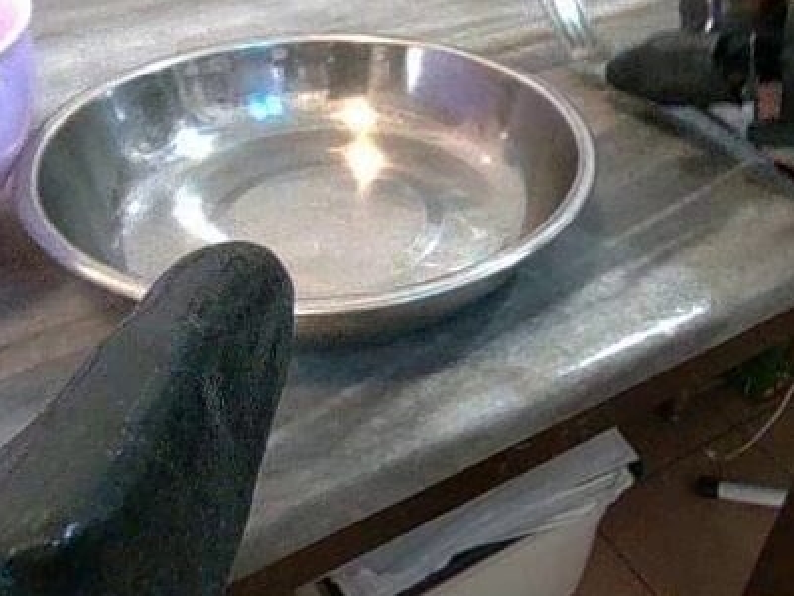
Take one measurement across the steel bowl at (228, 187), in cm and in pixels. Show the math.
Actual size: about 15.0 cm
Edge pixels: (18, 187), (590, 187)
Size in pixels = 590 - 18 = 572 px
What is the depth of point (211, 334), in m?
0.076
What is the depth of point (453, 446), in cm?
19.0
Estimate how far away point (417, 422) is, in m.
0.190
